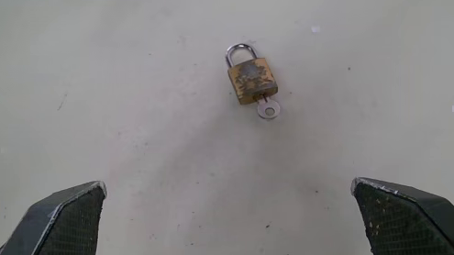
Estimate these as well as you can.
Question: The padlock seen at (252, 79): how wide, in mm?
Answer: 22

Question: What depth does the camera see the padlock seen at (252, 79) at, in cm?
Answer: 20

